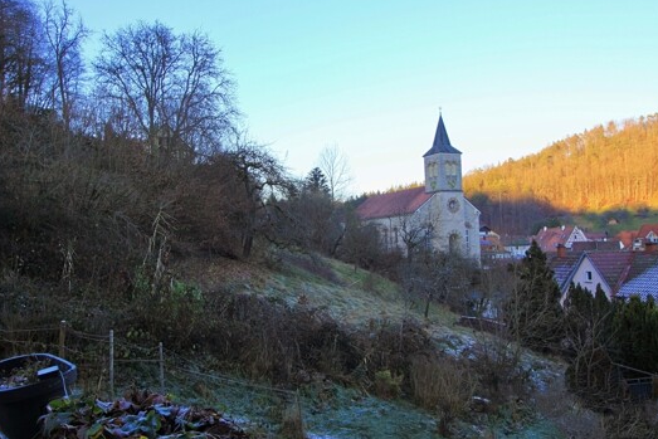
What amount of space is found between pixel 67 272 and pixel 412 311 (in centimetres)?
1324

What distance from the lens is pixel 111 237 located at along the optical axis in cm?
1094

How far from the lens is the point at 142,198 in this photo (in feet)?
41.1

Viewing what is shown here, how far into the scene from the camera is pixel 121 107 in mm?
19862

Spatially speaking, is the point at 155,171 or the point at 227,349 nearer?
the point at 227,349

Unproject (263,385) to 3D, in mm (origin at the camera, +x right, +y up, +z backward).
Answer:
(-987, -2504, -8608)

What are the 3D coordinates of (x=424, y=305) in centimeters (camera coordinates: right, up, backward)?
(384, -343, -2299)

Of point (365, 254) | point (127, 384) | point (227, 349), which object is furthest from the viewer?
point (365, 254)

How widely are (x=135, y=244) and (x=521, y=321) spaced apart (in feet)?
30.1

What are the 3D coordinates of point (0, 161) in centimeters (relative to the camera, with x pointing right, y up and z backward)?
(-569, 100, -991)

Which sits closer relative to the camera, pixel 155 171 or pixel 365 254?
pixel 155 171

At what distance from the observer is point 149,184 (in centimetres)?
1316

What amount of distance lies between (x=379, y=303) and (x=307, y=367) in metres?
10.7

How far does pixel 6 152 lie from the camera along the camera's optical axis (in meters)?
10.4

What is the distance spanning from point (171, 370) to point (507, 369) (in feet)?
23.4

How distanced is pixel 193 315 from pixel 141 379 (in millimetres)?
1491

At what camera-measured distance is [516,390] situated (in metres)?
11.2

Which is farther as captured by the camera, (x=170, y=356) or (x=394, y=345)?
(x=394, y=345)

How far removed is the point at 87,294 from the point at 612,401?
1156cm

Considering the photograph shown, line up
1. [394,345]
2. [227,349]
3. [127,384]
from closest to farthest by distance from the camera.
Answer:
1. [127,384]
2. [227,349]
3. [394,345]

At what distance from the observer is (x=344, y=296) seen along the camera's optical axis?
19.9 meters

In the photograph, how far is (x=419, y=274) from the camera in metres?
27.9

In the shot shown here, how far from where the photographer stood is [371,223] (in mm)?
42331
